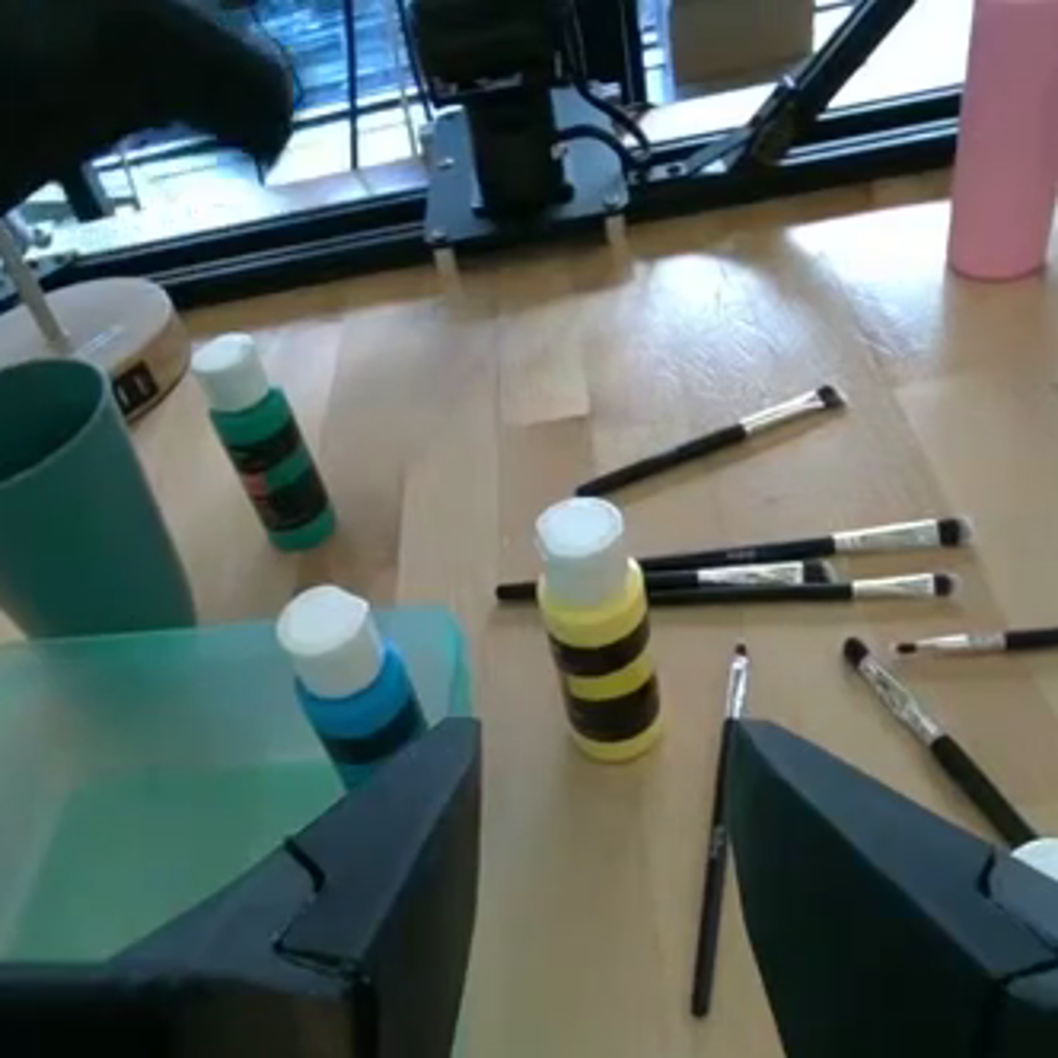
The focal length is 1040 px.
Is the right half of the image free of the dark green cup?
yes

To find the dark green cup in a copy of this photo rotated 180 degrees, should you look on the left or right?
right

